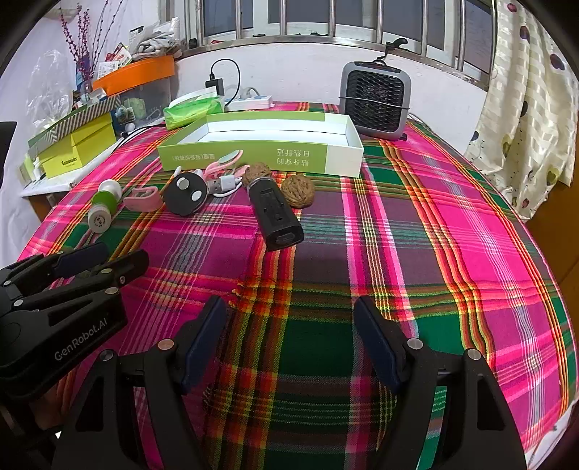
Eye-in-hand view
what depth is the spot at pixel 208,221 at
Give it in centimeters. around 17.7 centimeters
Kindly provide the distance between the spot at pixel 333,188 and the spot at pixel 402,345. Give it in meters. around 0.168 meters
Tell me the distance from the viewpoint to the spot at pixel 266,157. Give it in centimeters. around 22.0 centimeters
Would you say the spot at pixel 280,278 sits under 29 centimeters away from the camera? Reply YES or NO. YES
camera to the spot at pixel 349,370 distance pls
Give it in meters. around 0.096 meters
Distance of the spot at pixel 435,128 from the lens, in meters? around 0.529 meters
